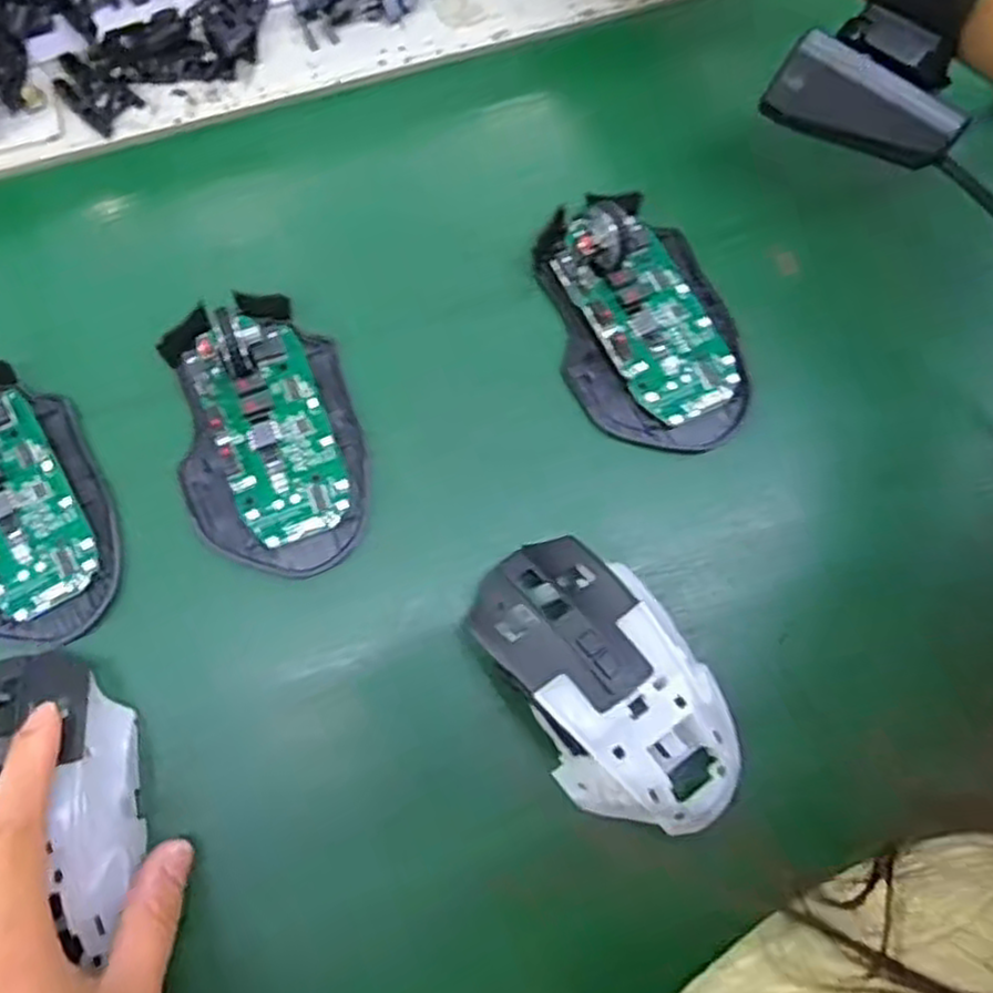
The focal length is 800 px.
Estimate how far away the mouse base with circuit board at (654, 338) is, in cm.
32.9
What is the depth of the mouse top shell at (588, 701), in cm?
29.4
